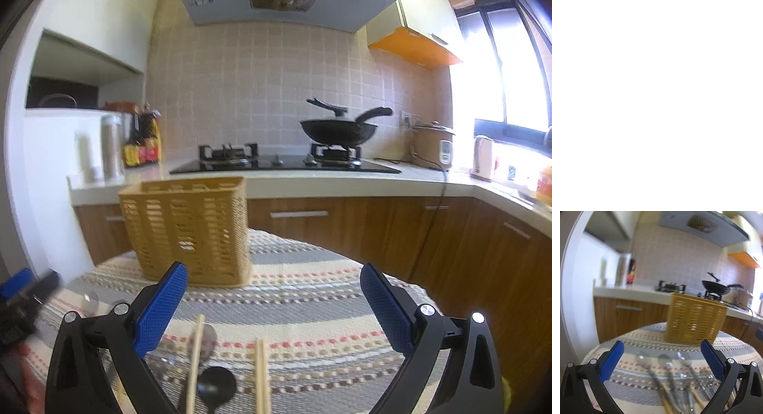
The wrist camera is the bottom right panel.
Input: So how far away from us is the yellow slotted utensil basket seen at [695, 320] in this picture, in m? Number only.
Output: 0.272
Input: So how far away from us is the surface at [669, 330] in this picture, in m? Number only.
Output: 0.301
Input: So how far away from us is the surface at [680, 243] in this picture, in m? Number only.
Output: 0.884
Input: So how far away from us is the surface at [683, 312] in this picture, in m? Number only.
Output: 0.267
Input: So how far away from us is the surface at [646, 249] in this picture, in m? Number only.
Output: 0.883
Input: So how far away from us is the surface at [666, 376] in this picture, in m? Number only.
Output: 0.185
